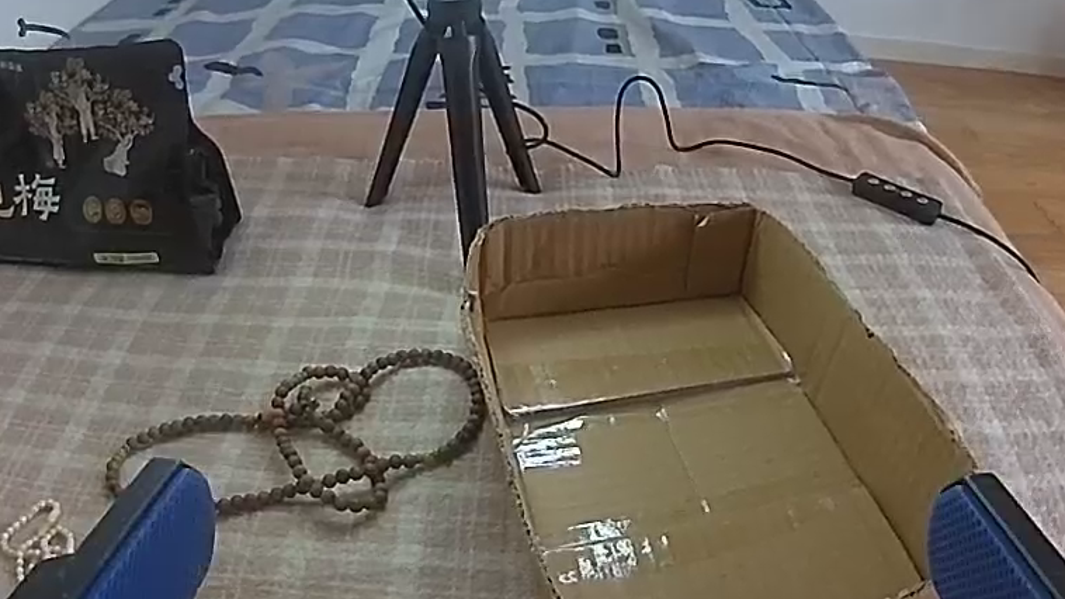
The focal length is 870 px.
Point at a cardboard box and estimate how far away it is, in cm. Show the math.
Location: (732, 466)
Edge pixels: (513, 482), (913, 379)
Apparent size = √((913 - 513)² + (482 - 379)²) = 413 px
True size ≈ 18.6 cm
Depth = focal length × true size / apparent size = 870 × 18.6 / 413 = 39.2 cm
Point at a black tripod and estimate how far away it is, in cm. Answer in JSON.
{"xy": [451, 27], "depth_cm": 49.8}
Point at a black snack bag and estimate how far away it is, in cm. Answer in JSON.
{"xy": [61, 155], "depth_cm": 48.7}
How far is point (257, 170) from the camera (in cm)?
63.4
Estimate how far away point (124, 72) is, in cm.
46.3
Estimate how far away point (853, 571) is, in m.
0.330
